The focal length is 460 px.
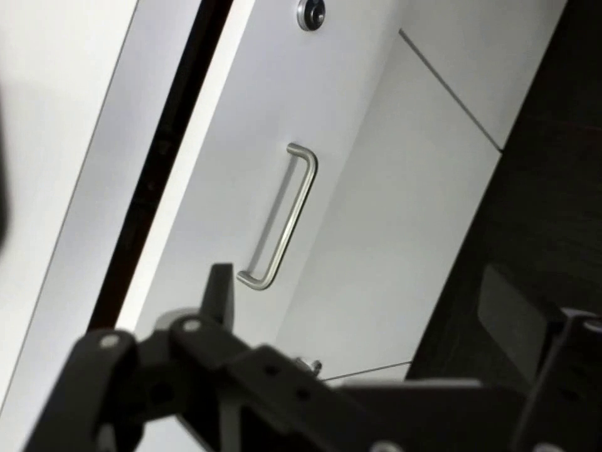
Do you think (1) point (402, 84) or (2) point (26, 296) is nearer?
(2) point (26, 296)

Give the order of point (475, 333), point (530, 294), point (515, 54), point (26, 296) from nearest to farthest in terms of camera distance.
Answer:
1. point (530, 294)
2. point (26, 296)
3. point (515, 54)
4. point (475, 333)

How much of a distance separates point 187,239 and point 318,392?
0.222 metres

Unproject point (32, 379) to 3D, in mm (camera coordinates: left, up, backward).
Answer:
(165, -94, -272)

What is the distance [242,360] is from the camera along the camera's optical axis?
0.094m

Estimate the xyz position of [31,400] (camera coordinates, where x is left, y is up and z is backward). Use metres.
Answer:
(0.168, -0.109, -0.276)

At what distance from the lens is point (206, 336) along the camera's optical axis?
0.360 ft

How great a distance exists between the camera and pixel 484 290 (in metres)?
0.164

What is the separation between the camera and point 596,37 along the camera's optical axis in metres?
0.976

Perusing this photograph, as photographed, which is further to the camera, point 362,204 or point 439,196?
point 439,196

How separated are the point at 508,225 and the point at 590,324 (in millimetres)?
951

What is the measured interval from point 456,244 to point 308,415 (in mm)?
965

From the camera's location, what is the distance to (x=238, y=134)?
29.7 centimetres

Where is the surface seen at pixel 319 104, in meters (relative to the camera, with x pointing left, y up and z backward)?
(-0.013, 0.091, -0.349)

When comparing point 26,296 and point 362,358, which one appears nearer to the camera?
point 26,296

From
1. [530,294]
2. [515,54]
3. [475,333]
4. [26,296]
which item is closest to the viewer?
[530,294]

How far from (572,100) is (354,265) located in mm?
673

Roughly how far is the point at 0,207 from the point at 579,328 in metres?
0.327

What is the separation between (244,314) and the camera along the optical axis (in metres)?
0.359

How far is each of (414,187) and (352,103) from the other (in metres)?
0.339

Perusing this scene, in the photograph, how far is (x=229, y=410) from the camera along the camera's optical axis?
9.5cm

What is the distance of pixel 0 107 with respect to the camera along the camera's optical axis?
0.334 meters

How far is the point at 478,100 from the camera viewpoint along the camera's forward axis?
2.570ft
